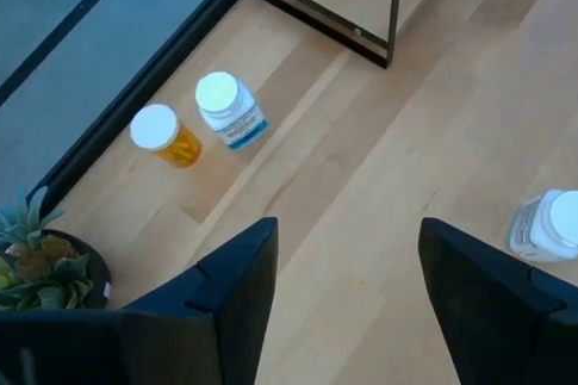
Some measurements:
Which way would a fan aimed from the white cap at (155, 126) at the white bottle at (560, 224) push the air, left or right as seen by the camera? right
To slide the white cap at (155, 126) toward the potted plant at (36, 271), which way should I push it, left or right, from the camera's view? left
Working left-to-right across the frame, which of the potted plant at (36, 271) and the white bottle at (560, 224) gets handled last, the potted plant at (36, 271) or the white bottle at (560, 224)? the white bottle
In a NumPy image array indexed as img[row, col] with row 0 at the top, is the row index of the potted plant at (36, 271) smaller than that of the white cap at (155, 126)? no
